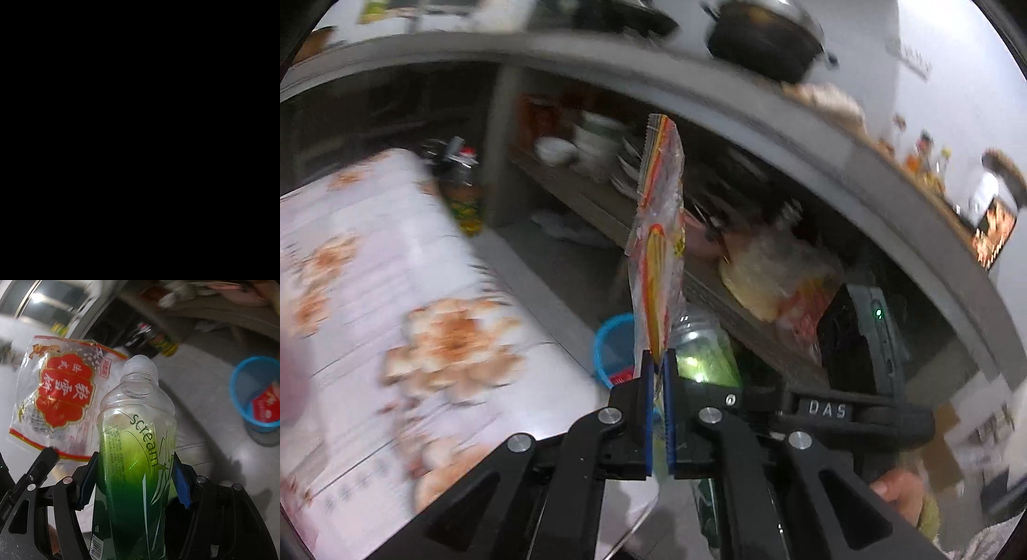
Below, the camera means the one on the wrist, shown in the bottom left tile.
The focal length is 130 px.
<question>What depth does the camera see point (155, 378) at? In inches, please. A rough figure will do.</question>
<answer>About 5 inches from the camera.</answer>
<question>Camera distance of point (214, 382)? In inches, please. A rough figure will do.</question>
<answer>Its depth is about 25 inches.</answer>
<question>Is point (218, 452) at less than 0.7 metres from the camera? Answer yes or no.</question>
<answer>yes</answer>
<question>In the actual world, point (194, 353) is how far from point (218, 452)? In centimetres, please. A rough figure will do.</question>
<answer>Best guess: 70 centimetres.</answer>
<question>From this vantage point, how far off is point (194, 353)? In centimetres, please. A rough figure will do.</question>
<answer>Roughly 81 centimetres from the viewpoint.</answer>
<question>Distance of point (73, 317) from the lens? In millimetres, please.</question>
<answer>I'd say 1134 millimetres.</answer>
